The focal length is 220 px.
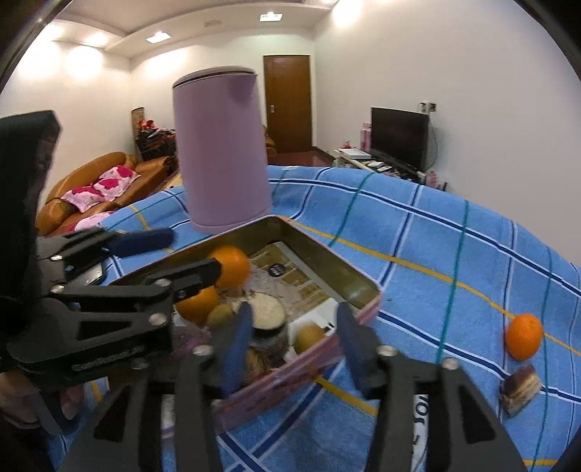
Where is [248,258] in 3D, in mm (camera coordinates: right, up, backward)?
(-50, -9, -249)

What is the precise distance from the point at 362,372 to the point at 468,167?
157.1 cm

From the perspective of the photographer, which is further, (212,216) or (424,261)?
(212,216)

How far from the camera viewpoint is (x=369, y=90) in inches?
73.61

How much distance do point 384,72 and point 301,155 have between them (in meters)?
2.380

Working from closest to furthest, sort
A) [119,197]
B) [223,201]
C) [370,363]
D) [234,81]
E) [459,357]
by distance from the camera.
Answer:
[370,363] < [459,357] < [234,81] < [223,201] < [119,197]

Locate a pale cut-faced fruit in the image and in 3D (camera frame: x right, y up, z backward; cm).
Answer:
(268,309), at (-1.7, -4.0, -14.9)

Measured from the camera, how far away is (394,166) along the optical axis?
163.2cm

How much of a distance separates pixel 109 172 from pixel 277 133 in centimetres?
301.4

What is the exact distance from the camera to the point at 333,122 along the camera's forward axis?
299.8cm

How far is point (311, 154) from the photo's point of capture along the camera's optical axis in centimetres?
390.5

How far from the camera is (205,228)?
0.997 feet

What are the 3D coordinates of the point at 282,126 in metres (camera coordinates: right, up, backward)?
(-0.205, 2.348, -3.758)

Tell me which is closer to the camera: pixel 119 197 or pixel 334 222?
pixel 334 222

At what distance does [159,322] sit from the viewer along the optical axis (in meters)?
0.073

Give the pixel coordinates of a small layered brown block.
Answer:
(520,389)

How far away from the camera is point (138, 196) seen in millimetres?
1925

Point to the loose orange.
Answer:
(524, 336)

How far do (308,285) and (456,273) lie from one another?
167 millimetres

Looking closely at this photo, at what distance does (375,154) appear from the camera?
1.892 m
